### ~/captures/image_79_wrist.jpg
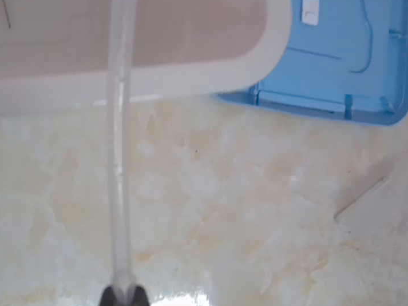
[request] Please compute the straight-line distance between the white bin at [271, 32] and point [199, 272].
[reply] Approximately 9.6 inches
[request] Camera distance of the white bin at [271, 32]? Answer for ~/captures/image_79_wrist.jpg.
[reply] Approximately 7.0 inches
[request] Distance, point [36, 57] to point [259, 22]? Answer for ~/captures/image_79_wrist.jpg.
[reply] Approximately 7.4 inches
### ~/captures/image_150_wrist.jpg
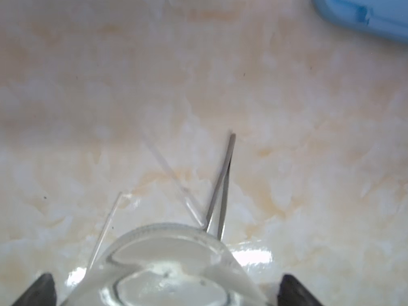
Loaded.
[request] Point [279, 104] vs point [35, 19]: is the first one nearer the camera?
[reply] No
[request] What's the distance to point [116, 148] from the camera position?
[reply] Approximately 9.2 inches
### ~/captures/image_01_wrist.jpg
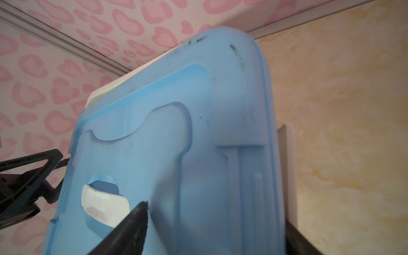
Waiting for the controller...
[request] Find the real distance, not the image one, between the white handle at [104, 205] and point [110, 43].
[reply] Approximately 18.5 inches
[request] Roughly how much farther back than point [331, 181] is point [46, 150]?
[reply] Approximately 10.0 inches
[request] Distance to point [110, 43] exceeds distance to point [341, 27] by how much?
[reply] Approximately 9.0 inches
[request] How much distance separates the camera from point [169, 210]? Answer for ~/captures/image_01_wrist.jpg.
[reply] Approximately 3.6 inches
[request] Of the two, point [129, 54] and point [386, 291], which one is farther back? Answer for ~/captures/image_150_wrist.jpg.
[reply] Point [386, 291]
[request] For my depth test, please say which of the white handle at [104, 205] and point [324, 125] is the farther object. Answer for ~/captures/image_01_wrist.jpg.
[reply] Point [324, 125]
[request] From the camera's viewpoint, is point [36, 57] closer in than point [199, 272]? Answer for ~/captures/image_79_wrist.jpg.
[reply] Yes
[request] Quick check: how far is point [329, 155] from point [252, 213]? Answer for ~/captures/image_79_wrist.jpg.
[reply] Approximately 4.0 inches
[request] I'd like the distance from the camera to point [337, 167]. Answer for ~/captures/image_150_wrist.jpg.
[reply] Approximately 12.1 inches
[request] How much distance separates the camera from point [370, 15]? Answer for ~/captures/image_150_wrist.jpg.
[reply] Approximately 12.1 inches
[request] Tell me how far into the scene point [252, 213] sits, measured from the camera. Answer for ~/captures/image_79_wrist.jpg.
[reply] Approximately 15.2 inches
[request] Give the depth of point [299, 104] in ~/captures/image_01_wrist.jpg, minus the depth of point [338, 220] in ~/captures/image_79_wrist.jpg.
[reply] -8.4 inches
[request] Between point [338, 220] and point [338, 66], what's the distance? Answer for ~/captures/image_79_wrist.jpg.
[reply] Approximately 5.6 inches
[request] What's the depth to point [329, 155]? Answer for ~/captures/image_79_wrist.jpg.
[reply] Approximately 16.6 inches
